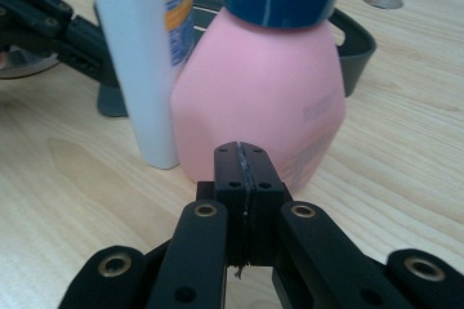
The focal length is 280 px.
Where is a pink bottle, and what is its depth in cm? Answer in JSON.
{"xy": [258, 93], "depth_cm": 10.8}
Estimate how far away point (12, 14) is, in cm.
13.6
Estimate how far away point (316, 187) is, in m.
0.18
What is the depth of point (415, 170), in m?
0.19
